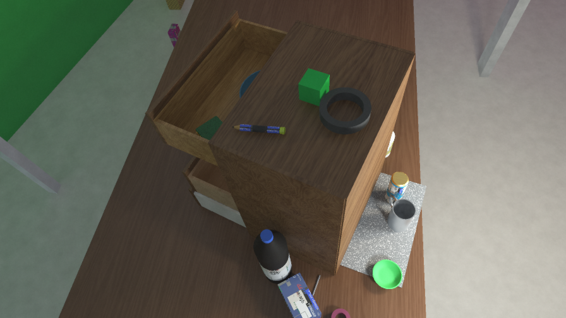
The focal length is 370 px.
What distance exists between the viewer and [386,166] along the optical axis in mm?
1333

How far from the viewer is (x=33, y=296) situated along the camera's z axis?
207.5 centimetres

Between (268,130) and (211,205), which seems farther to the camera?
(211,205)

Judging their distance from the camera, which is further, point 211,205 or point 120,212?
point 120,212

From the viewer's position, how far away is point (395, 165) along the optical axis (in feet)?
4.37

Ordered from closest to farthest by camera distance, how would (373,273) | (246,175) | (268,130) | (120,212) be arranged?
(268,130), (246,175), (373,273), (120,212)

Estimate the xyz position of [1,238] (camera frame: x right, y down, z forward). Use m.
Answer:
(-1.714, 0.487, 2.275)

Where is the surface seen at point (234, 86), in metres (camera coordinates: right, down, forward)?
(-0.133, -0.199, 1.028)

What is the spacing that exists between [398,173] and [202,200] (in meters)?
0.64

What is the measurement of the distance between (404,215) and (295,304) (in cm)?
46.1

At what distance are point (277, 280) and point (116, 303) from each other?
0.51 m

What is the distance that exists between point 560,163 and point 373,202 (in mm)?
1676

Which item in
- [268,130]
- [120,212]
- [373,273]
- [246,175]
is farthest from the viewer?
[120,212]

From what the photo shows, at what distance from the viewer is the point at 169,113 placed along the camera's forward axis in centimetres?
89.3

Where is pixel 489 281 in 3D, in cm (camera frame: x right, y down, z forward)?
(106.1, 63.2, 192.1)

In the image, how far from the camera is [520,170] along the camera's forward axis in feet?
7.33

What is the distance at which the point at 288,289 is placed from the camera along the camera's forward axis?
1.07 meters

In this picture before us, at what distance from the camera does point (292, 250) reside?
3.733 feet

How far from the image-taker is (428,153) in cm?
234.5

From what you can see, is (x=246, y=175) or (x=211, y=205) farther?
(x=211, y=205)

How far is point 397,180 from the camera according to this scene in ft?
3.77

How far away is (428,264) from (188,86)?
64.85 inches

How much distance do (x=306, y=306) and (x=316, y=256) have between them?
0.14m
